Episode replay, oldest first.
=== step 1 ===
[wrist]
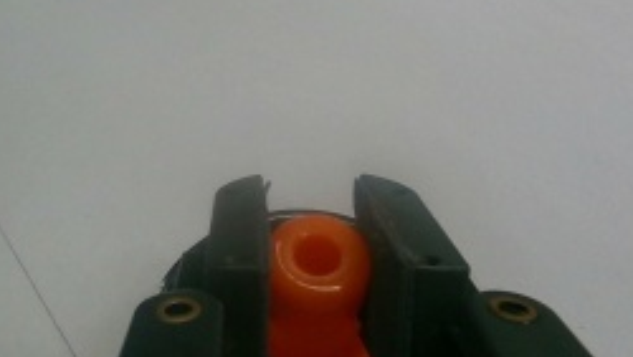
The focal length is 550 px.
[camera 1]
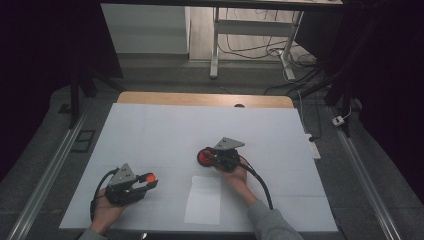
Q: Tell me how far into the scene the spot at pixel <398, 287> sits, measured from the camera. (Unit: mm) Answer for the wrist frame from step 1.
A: 77 millimeters
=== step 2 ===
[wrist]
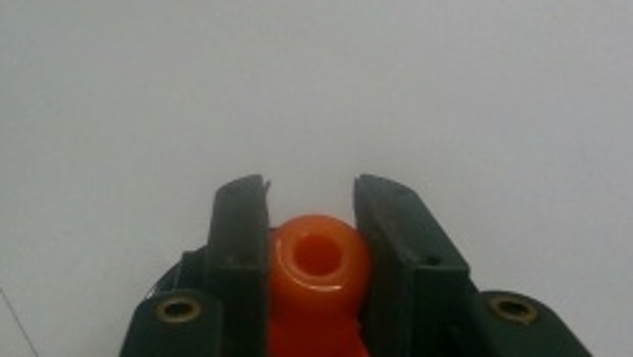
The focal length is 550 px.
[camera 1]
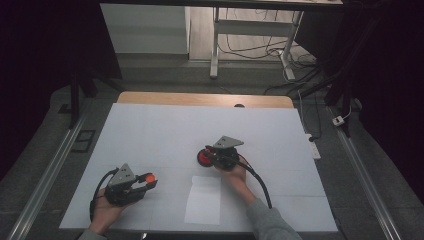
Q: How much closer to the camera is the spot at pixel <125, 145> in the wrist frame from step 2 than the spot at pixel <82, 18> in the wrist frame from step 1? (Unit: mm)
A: 48 millimeters
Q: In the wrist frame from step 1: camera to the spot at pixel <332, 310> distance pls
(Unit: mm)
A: 88 millimeters
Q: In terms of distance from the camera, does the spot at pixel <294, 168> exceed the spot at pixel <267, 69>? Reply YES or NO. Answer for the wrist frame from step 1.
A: NO
